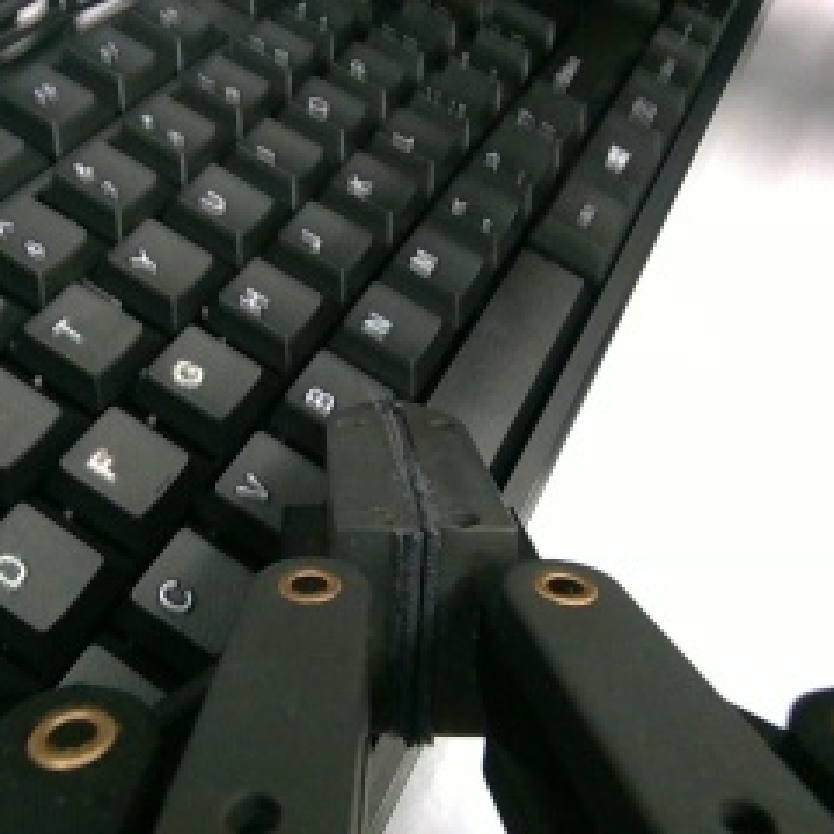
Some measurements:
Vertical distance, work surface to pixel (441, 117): 1.9 cm
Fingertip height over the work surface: 1.8 cm
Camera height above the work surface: 11.2 cm
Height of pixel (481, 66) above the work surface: 1.8 cm
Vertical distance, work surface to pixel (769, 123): 0.0 cm
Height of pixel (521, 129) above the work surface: 1.9 cm
